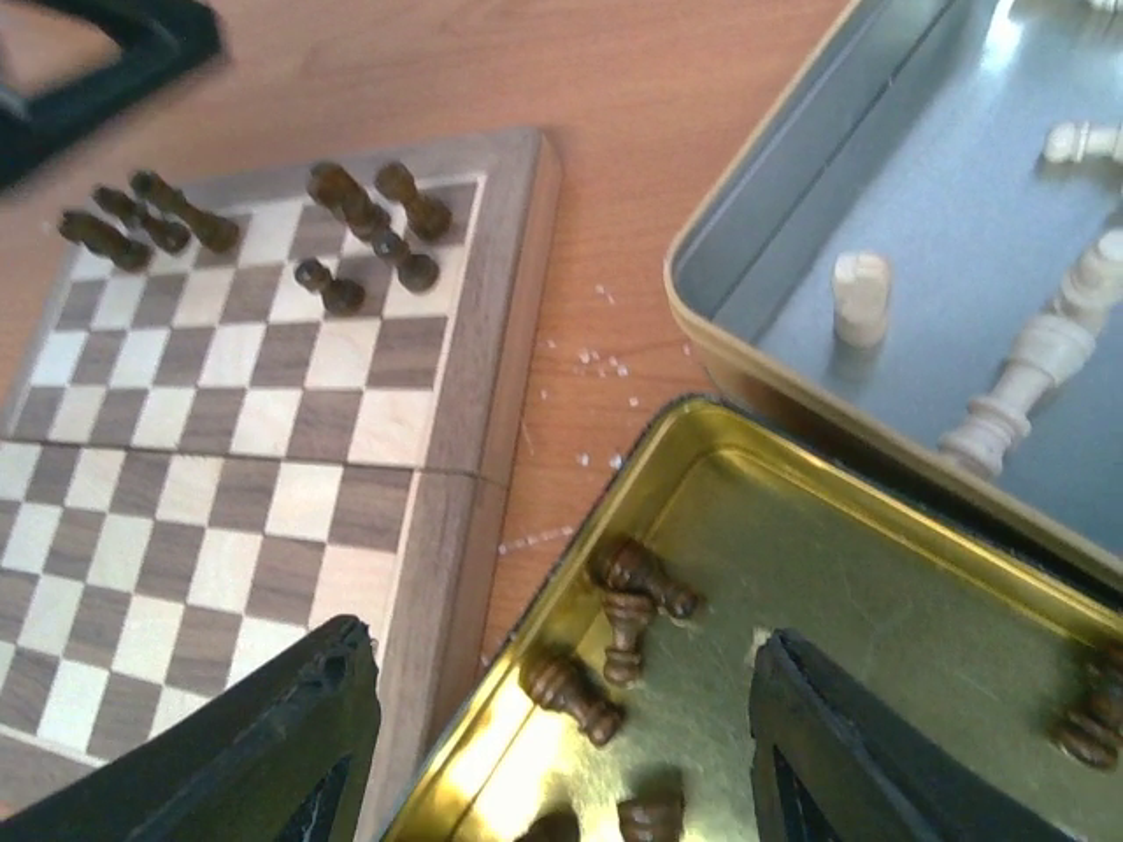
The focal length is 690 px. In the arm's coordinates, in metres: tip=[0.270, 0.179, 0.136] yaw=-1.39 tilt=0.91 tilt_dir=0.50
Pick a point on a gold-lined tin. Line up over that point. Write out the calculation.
Gold-lined tin: pixel (965, 635)
Where the gripper would land: (731, 666)
Error right in the image ≈ 0.063 m
Error up in the image ≈ 0.007 m
Image right, in the arm's axes = (cos(yaw), sin(yaw)) = (cos(-1.39), sin(-1.39)) = (0.180, -0.984)
Image up, in the arm's axes = (-sin(yaw), cos(yaw)) = (0.984, 0.180)
Move = error right × image right + error up × image up = 0.063 × (0.180, -0.984) + 0.007 × (0.984, 0.180) = (0.018, -0.061) m
Target = tip + move = (0.270, 0.179) + (0.018, -0.061) = (0.288, 0.118) m
Distance to move = √(0.018² + (-0.061)²) = 0.064 m
Lined up to begin with (within 0.02 m)? 0.064 ≥ 0.02, so no
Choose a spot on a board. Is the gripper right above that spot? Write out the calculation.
Board: pixel (239, 465)
Where the gripper would land: (731, 666)
Error right in the image ≈ -0.182 m
Error up in the image ≈ 0.077 m
Image right, in the arm's axes = (cos(yaw), sin(yaw)) = (cos(-1.39), sin(-1.39)) = (0.180, -0.984)
Image up, in the arm's axes = (-sin(yaw), cos(yaw)) = (0.984, 0.180)
Move = error right × image right + error up × image up = -0.182 × (0.180, -0.984) + 0.077 × (0.984, 0.180) = (0.043, 0.193) m
Target = tip + move = (0.270, 0.179) + (0.043, 0.193) = (0.313, 0.372) m
Distance to move = √(0.043² + 0.193²) = 0.198 m
Lined up (within 0.02 m)? 0.198 ≥ 0.02, so no
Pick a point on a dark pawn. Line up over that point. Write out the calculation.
Dark pawn: pixel (169, 235)
Where the gripper would land: (731, 666)
Error right in the image ≈ -0.242 m
Error up in the image ≈ 0.197 m
Image right, in the arm's axes = (cos(yaw), sin(yaw)) = (cos(-1.39), sin(-1.39)) = (0.180, -0.984)
Image up, in the arm's axes = (-sin(yaw), cos(yaw)) = (0.984, 0.180)
Move = error right × image right + error up × image up = -0.242 × (0.180, -0.984) + 0.197 × (0.984, 0.180) = (0.150, 0.274) m
Target = tip + move = (0.270, 0.179) + (0.150, 0.274) = (0.420, 0.453) m
Distance to move = √(0.150² + 0.274²) = 0.312 m
Lined up to begin with (within 0.02 m)? 0.312 ≥ 0.02, so no
